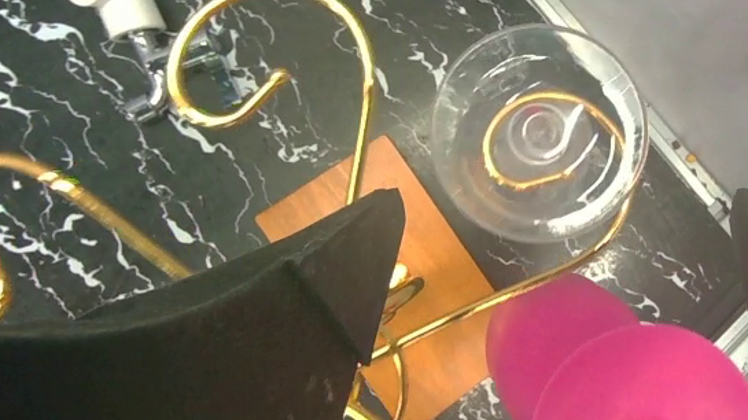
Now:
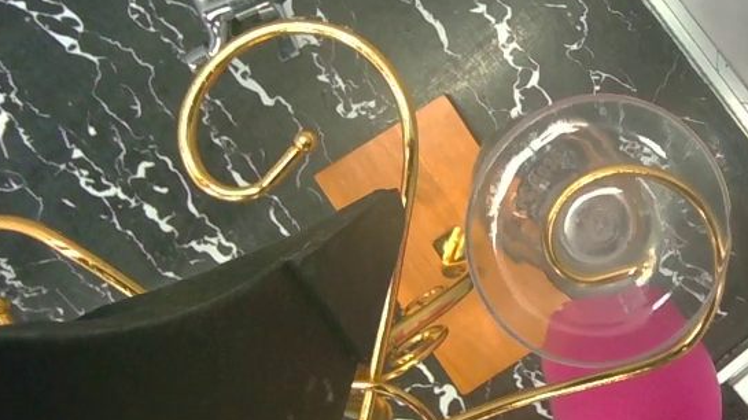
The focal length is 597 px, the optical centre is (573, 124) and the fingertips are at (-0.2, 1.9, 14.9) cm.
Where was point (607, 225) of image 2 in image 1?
[543, 131]
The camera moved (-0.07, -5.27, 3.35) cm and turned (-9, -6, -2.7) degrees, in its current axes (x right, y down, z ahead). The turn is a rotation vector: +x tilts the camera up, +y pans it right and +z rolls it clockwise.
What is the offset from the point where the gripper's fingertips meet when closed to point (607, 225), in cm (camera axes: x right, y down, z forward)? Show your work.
Match in image 1: (543, 131)
Lens distortion: small
Corrected for the turn = (543, 131) rotated by (9, 6, 2.7) degrees = (608, 37)
Disparity in y = 37 − 225 = -188 px
Pixels from centre = 37 − 124 = -87 px
Depth = (focal length × move down − pixels from centre × move ahead) ÷ disparity = (597 × (-5.27) − (-87) × 3.35) ÷ (-188) = (-3146.19 − (-291.45)) ÷ (-188) = -2854.74 ÷ (-188) = 15.2 cm
Right of the camera = (x − centre x) × depth ÷ focal length = (607 − 573) × 15.2 ÷ 597 = 0.9 cm
Down from the camera = (y − centre y) × depth ÷ focal length = (225 − 124) × 15.2 ÷ 597 = 2.6 cm
Offset = (right, down, depth) − fingertips = (0.9, 2.6, 15.2) − (-0.2, 1.9, 14.9) = (1.1, 0.7, 0.3) cm
Is that point where the fingertips would close? yes
